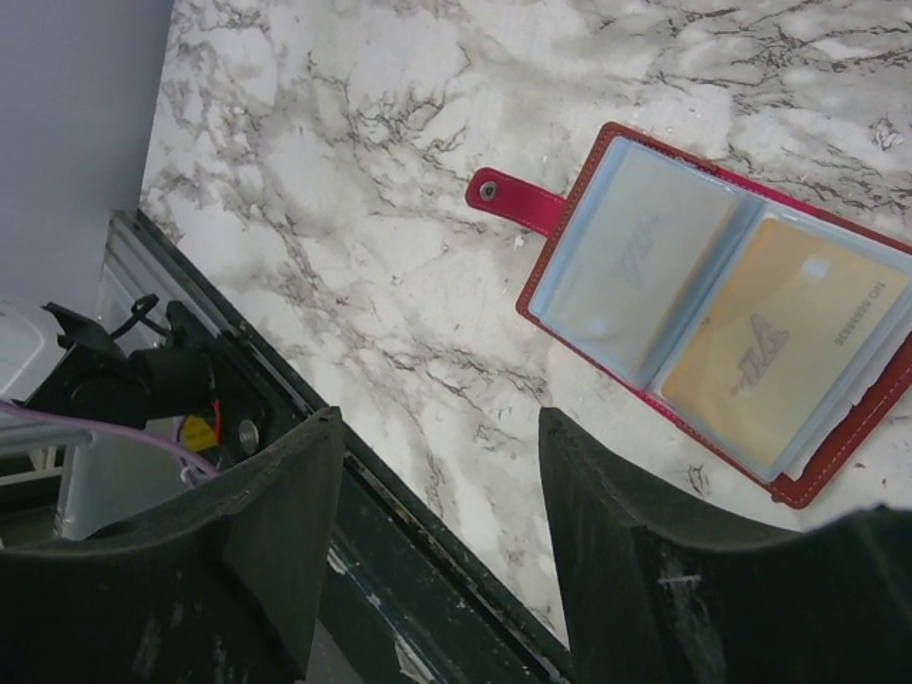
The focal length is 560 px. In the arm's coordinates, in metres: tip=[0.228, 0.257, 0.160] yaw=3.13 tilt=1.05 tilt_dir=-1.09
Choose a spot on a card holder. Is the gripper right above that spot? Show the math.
Card holder: at (751, 312)
Where the gripper would land: (641, 385)
Offset right in the image ≈ 0.048 m
Offset up in the image ≈ 0.031 m
Image right, in the arm's axes = (cos(yaw), sin(yaw)) = (cos(3.13), sin(3.13)) = (-1.000, 0.012)
Image up, in the arm's axes = (-sin(yaw), cos(yaw)) = (-0.012, -1.000)
Move = offset right × image right + offset up × image up = 0.048 × (-1.000, 0.012) + 0.031 × (-0.012, -1.000) = (-0.048, -0.030) m
New position = tip + move = (0.228, 0.257) + (-0.048, -0.030) = (0.180, 0.227) m
Distance to move = √((-0.048)² + (-0.030)²) = 0.057 m
Lined up (within 0.02 m)? 0.057 ≥ 0.02, so no
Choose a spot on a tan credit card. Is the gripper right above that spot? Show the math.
Tan credit card: at (802, 299)
Where the gripper would land: (641, 385)
Offset right in the image ≈ 0.066 m
Offset up in the image ≈ 0.035 m
Image right, in the arm's axes = (cos(yaw), sin(yaw)) = (cos(3.13), sin(3.13)) = (-1.000, 0.012)
Image up, in the arm's axes = (-sin(yaw), cos(yaw)) = (-0.012, -1.000)
Move = offset right × image right + offset up × image up = 0.066 × (-1.000, 0.012) + 0.035 × (-0.012, -1.000) = (-0.066, -0.034) m
New position = tip + move = (0.228, 0.257) + (-0.066, -0.034) = (0.162, 0.223) m
Distance to move = √((-0.066)² + (-0.034)²) = 0.074 m
Lined up (within 0.02 m)? 0.074 ≥ 0.02, so no
